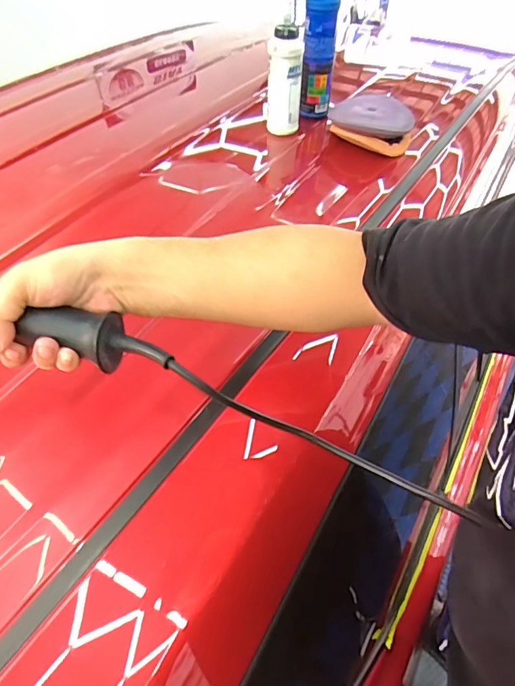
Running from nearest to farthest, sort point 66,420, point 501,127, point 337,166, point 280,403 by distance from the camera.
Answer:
1. point 66,420
2. point 280,403
3. point 337,166
4. point 501,127

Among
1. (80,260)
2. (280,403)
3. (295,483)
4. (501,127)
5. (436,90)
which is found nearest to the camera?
(80,260)

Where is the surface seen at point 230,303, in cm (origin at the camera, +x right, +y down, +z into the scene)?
(-2.4, -3.4, 37.8)

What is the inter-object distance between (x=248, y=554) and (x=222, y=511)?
3.07 inches

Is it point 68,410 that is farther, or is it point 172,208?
point 172,208

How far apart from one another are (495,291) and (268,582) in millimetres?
581

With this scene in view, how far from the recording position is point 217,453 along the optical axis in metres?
0.682

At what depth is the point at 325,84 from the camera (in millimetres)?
882

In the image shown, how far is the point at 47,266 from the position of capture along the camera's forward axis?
322mm

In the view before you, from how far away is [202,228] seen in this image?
757 millimetres

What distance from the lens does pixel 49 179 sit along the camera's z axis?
0.773 metres

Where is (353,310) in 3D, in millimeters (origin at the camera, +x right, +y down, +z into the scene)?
(86, -29, 390)

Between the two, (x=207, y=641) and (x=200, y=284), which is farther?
(x=207, y=641)

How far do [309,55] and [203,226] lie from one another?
1.342 ft

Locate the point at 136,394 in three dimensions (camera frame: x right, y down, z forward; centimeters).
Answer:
(-12.5, 5.3, 45.0)

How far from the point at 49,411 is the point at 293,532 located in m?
0.439

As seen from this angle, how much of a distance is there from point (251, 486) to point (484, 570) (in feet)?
1.289

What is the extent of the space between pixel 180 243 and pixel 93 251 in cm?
7.2

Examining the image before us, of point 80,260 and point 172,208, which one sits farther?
point 172,208

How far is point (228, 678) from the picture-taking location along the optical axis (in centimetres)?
59.4

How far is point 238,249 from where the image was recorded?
37.9cm

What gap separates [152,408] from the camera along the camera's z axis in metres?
0.447

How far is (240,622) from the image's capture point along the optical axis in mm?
640
